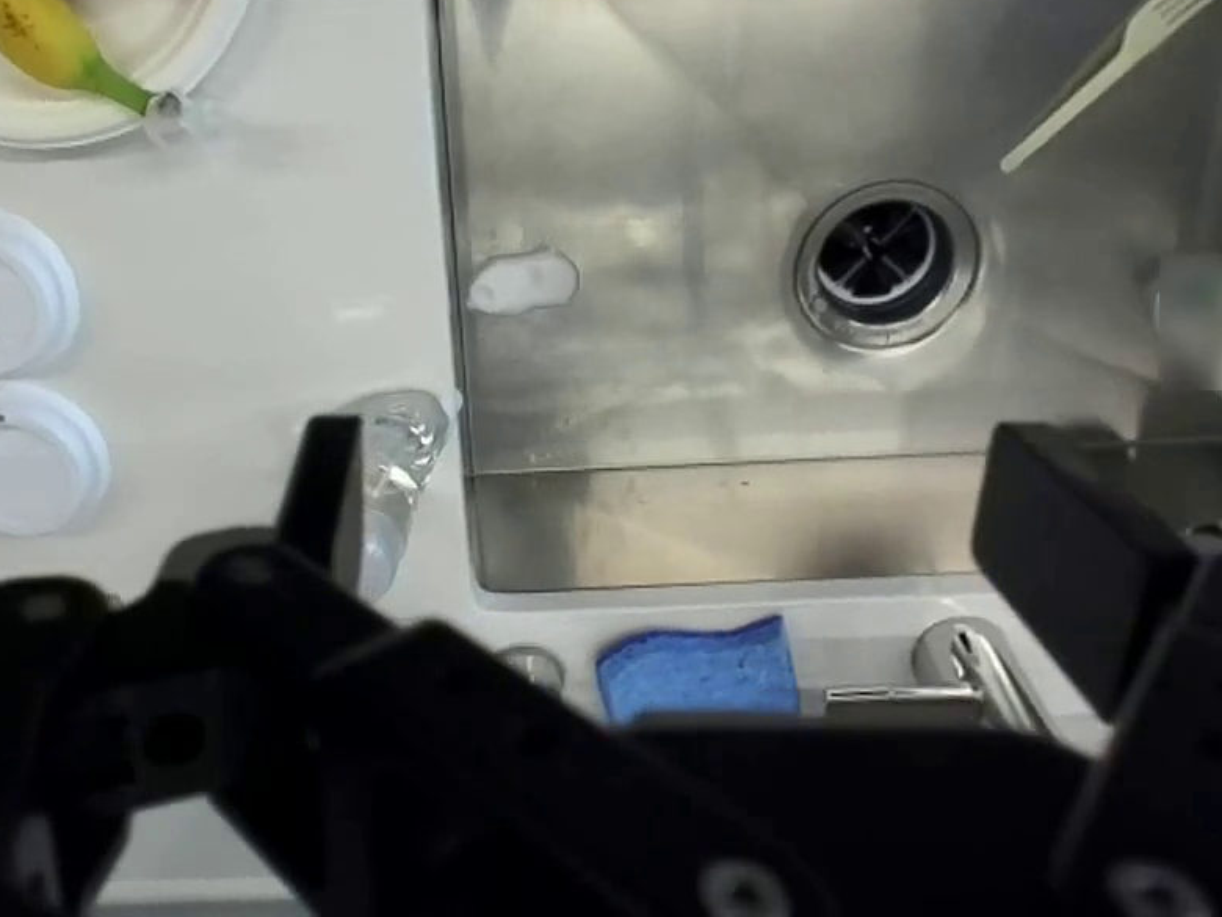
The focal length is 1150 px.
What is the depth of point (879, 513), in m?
0.749
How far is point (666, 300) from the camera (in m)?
0.763
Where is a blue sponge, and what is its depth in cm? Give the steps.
Location: (672, 671)
Edges: (597, 676), (791, 664)
Size in the image = √((791 − 597)² + (676 − 664)²) = 194 px
Real size ≈ 11.0 cm
Depth = focal length × real size ÷ size in the image = 1150 × 11.0 ÷ 194 = 65.2 cm
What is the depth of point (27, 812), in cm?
8.6
